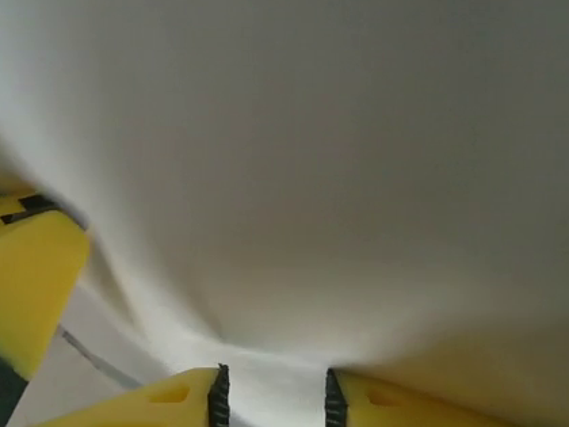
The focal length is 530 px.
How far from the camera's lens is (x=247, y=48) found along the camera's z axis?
0.203 feet

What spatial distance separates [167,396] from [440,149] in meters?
0.05

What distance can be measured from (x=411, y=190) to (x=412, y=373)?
37 millimetres

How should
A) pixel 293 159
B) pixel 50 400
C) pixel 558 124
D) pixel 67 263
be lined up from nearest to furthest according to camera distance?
1. pixel 558 124
2. pixel 293 159
3. pixel 67 263
4. pixel 50 400

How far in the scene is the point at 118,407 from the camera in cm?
7.4

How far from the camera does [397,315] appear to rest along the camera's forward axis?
0.08 metres

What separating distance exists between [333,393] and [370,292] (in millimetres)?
20

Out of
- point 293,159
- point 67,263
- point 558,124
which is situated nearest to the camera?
point 558,124

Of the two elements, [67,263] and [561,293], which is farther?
[67,263]

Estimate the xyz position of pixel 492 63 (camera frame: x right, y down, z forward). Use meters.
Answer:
(0.018, -0.013, 0.047)

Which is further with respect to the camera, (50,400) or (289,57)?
(50,400)

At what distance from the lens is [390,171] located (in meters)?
0.06

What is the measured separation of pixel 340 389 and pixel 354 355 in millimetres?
12

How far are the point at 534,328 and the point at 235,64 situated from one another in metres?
0.05

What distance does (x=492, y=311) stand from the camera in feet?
0.21

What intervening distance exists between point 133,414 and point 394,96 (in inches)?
2.11

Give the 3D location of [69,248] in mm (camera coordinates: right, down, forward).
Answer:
(-57, 9, 140)

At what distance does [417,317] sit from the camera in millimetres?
74

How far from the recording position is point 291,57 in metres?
0.06

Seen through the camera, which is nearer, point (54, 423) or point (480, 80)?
point (480, 80)

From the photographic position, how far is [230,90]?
68 millimetres

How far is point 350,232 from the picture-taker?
72 millimetres

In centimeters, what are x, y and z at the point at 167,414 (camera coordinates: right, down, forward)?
(-1.6, 2.7, 7.2)
